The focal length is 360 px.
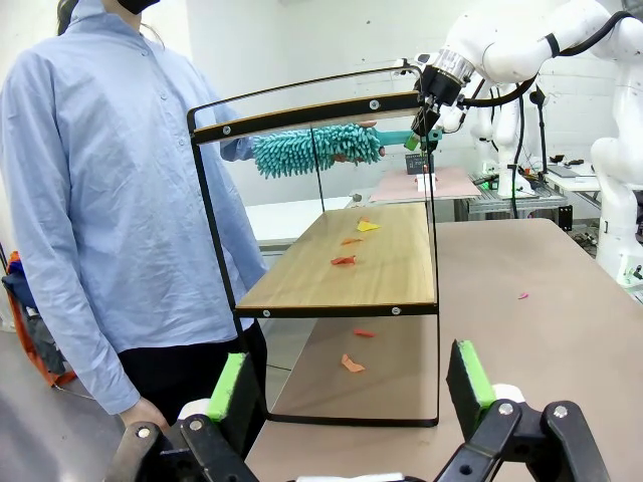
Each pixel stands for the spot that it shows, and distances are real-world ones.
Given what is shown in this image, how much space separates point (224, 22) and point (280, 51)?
1.074 metres

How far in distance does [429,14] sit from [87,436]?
4.046m

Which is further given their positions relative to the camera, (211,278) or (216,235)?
(211,278)

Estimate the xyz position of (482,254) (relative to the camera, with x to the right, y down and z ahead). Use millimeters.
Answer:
(362, -11, 799)

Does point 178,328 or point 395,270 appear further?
point 178,328

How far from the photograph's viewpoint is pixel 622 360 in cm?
37.2

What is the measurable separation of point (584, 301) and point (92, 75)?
2.848 feet

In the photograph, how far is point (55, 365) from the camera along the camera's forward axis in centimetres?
155.6

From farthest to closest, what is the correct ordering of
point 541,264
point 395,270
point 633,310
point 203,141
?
1. point 541,264
2. point 633,310
3. point 395,270
4. point 203,141

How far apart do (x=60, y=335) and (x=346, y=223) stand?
1.529ft

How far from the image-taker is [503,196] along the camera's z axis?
180.9 centimetres

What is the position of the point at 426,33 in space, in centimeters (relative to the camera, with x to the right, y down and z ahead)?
(90.2, -208.1, 281.4)

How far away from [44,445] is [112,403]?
1.650 metres

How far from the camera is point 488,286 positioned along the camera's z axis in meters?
0.653

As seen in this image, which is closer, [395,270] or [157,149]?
[395,270]

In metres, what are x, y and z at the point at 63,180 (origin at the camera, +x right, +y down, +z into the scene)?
(-0.357, -0.107, 0.390)

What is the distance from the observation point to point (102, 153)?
418mm

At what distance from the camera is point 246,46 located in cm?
228.5

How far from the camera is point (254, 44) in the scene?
2.414 m

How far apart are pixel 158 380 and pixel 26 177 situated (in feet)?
1.193

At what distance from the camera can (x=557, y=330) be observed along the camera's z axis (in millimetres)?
478

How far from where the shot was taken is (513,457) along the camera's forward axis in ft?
0.297

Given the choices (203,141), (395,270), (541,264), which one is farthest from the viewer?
(541,264)
